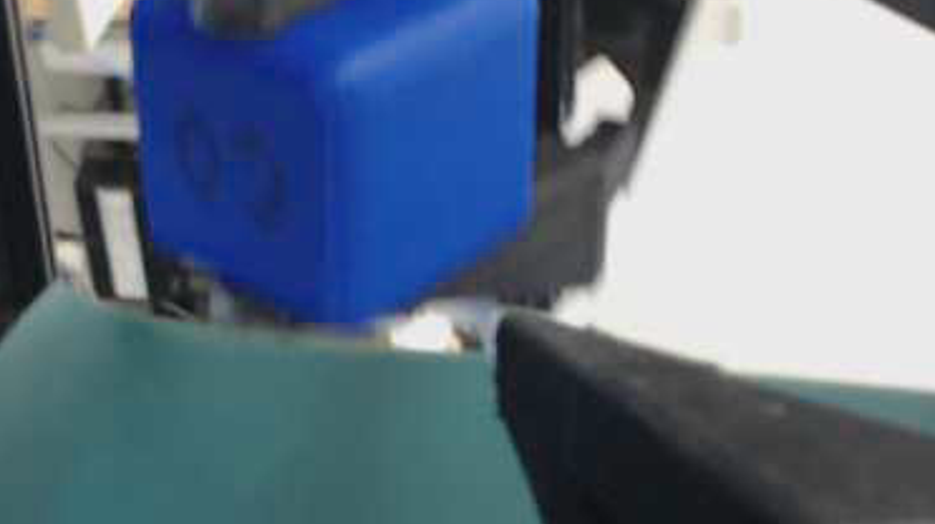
1. How wide do my fingers need to spread to hold the blue block located at column 338, row 159? A rough figure will do. Reply in plain English.
I'd say 6 cm.
